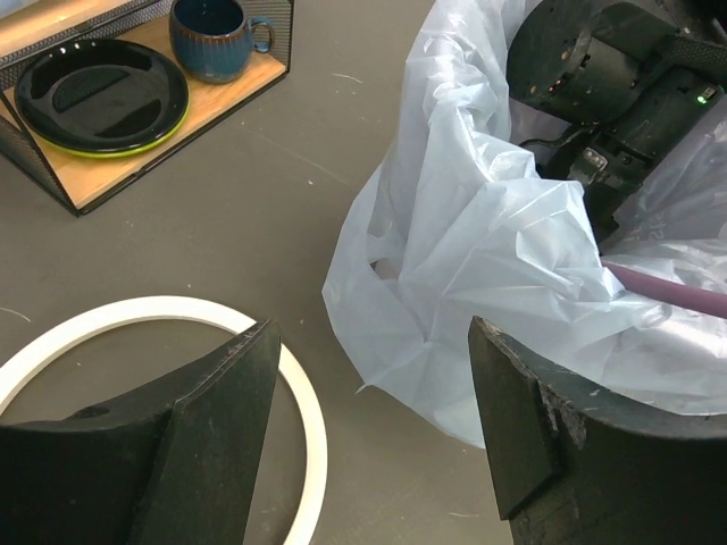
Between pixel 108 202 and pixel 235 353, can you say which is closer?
pixel 235 353

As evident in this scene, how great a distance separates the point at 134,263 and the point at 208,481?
364mm

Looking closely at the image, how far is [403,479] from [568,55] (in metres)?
0.326

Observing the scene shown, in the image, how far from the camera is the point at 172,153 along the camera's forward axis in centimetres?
45.8

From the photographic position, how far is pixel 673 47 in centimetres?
21.4

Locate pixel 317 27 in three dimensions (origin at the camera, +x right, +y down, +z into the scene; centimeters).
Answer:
(-7.1, -33.5, 60.2)

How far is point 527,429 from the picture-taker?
0.302ft

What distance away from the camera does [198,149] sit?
18.55 inches

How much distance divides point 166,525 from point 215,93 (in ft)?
1.644

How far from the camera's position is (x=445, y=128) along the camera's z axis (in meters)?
0.178

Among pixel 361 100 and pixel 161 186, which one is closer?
pixel 161 186

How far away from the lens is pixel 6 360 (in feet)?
1.130

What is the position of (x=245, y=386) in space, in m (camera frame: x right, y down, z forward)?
(-0.032, 0.029, 0.113)

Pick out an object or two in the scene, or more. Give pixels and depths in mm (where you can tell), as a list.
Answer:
- white ring (148, 312)
- dark bowl (102, 97): 440 mm
- blue cup (216, 34): 475 mm
- purple cable (670, 290)
- light-blue trash bag (477, 244): 175 mm

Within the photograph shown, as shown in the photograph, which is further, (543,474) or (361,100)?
(361,100)

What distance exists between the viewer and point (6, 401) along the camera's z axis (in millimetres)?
322

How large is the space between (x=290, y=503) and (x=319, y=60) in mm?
510

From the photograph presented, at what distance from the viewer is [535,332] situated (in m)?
0.174
